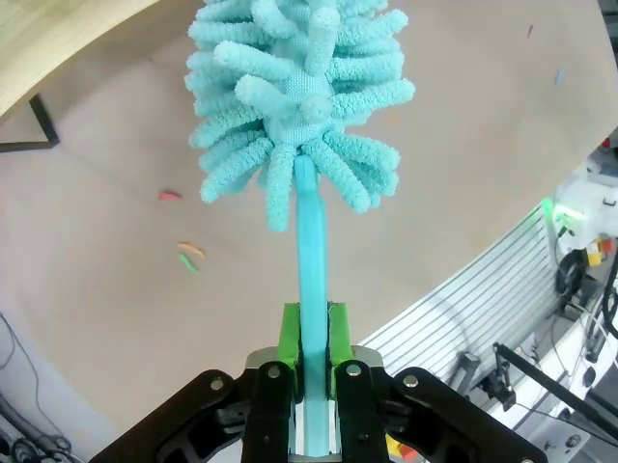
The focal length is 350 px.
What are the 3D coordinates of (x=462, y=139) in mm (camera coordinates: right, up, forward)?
(203, 132, 430)

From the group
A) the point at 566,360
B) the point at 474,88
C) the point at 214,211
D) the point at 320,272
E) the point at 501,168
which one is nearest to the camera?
the point at 320,272

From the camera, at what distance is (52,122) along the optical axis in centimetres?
27.7

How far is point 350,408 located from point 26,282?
40.6cm

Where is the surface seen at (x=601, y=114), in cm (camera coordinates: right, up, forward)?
(61.6, 26.1, 52.6)

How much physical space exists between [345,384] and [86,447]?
190.7cm

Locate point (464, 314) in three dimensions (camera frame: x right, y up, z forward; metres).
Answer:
(0.346, -0.175, 0.725)

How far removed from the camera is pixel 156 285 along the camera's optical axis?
0.361m

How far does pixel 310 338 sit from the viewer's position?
119 millimetres

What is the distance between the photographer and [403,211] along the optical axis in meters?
0.432

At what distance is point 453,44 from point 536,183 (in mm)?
276

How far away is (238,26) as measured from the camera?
108 millimetres

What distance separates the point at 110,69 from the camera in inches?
11.17

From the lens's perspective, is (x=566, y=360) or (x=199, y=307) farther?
(x=566, y=360)

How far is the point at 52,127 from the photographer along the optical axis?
27.9cm

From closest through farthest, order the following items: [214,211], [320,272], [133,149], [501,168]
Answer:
[320,272], [133,149], [214,211], [501,168]

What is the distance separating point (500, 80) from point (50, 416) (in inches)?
78.36

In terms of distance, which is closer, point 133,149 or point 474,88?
point 133,149

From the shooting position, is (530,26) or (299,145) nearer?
(299,145)

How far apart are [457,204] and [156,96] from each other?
1.303 ft

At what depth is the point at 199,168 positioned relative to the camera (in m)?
0.342

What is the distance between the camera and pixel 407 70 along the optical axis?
380 millimetres

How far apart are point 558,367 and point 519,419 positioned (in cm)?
19.0
